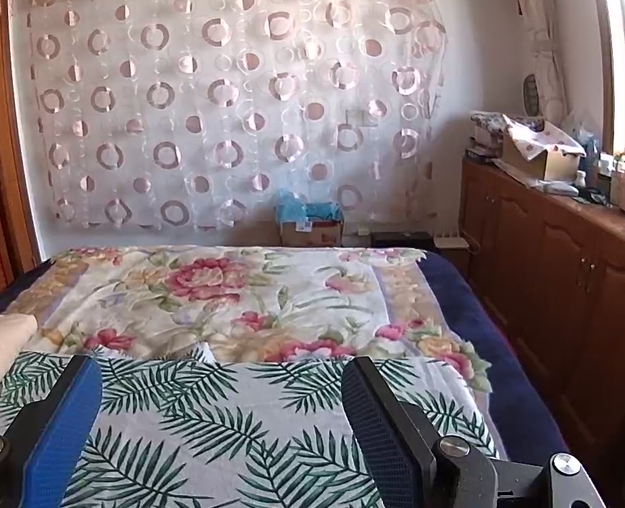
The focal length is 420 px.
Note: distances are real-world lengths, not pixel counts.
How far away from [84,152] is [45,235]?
55.7cm

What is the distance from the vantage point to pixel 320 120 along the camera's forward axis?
1.993 metres

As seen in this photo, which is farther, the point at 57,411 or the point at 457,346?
the point at 457,346

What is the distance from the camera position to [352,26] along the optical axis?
1.826 m

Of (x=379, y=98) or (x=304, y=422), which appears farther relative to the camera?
(x=379, y=98)

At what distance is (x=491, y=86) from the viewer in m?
1.978

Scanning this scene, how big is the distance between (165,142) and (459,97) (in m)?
1.512

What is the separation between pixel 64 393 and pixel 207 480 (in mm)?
293

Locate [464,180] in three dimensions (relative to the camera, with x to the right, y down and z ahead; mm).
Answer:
(811, -374, 2103)

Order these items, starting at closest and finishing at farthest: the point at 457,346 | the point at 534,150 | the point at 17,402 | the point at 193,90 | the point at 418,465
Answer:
the point at 418,465, the point at 17,402, the point at 457,346, the point at 534,150, the point at 193,90

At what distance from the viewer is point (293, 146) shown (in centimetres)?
203.2

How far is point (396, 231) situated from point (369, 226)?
14.7 cm

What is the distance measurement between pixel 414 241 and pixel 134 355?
1547mm

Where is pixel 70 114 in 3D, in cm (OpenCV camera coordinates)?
(-120.5, -73.5, 182.6)

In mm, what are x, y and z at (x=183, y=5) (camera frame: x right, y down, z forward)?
(-561, -1203, 1715)

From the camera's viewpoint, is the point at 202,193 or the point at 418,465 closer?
the point at 418,465

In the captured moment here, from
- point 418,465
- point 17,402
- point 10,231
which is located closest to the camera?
point 418,465

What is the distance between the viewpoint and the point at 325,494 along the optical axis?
323 millimetres

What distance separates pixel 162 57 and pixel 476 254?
1.811 m

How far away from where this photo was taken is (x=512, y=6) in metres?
1.820

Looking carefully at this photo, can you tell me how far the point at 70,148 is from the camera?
6.205 ft

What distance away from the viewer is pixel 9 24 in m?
1.566

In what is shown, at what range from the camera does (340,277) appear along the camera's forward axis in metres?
1.336
